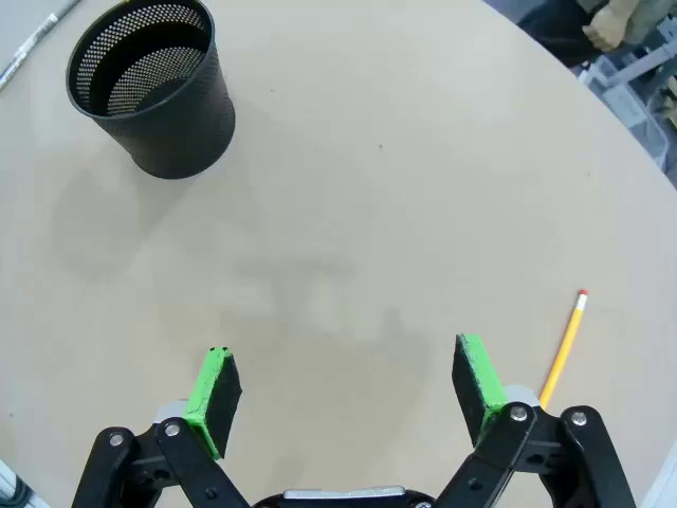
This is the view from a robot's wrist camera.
[INFO] depth at the pen holder at <153, 86>: 23.7 centimetres
[INFO] the orange pencil at <564, 343> camera range: 27.5 centimetres
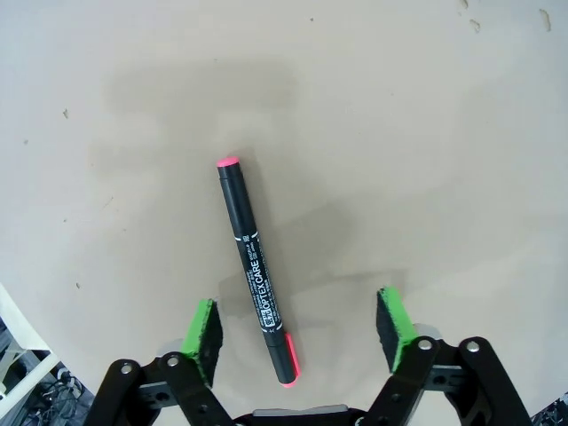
[INFO] depth at the red-and-black pen at <255, 284>: 14.2 centimetres
[INFO] point <295, 370> camera range: 17.0 centimetres
